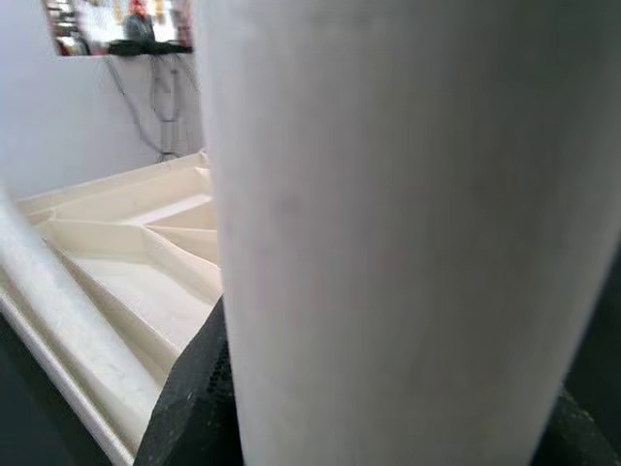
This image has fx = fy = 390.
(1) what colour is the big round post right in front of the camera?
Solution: it's a greyish white.
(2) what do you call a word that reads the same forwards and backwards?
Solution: it's called a palindrome.
(3) The point at [493, 400] is how far from the camera? Answer in mm. Leave out the unit.
Solution: 61
(4) Does the camera see the point at [155, 264] at a greater distance than the point at [66, 378]? Reply YES or NO.
Solution: YES
(5) The leg seen at [388, 194] — depth? Answer in mm. Leave out the unit.
Solution: 45
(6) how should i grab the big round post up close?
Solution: grip it firmly from both sides
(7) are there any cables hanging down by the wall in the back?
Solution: yes, there are some cables hanging down there.
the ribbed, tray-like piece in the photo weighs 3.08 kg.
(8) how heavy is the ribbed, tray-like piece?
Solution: it weighs 3.08 kg.
